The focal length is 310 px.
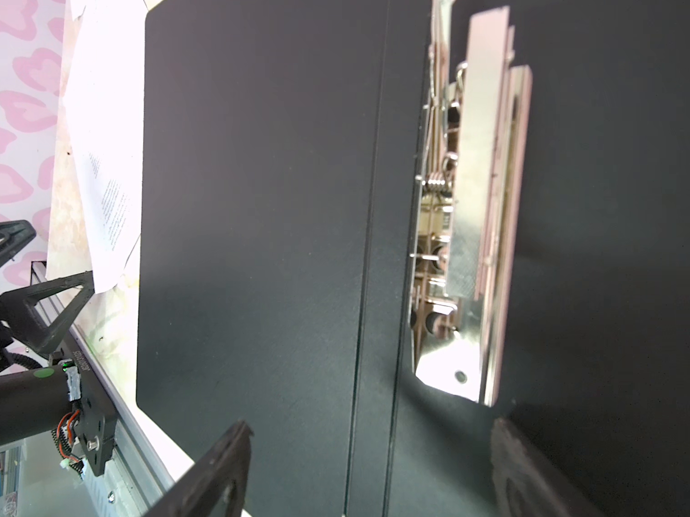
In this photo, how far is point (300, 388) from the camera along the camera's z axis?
5.86 inches

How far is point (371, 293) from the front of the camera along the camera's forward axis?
0.405 feet

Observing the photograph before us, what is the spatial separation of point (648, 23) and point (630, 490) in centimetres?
11.2

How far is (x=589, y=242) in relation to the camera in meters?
0.079

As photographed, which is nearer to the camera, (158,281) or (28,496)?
(158,281)

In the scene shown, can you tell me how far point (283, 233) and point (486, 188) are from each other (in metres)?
0.103

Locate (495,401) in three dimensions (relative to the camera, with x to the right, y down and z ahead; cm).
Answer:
(4.8, 4.3, 9.3)

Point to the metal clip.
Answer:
[463, 227]

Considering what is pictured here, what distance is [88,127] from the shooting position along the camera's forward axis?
0.371 metres

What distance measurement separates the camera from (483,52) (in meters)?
0.078

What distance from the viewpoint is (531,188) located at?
0.088 meters

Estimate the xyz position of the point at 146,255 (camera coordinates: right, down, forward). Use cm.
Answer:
(-16.0, -0.2, 26.4)

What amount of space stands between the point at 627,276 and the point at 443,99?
7.4 centimetres

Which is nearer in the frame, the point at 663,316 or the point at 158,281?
the point at 663,316

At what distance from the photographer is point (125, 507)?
0.279m

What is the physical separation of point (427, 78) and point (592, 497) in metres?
0.132

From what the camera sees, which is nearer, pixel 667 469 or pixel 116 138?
pixel 667 469

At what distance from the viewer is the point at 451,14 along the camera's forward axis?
0.342 feet
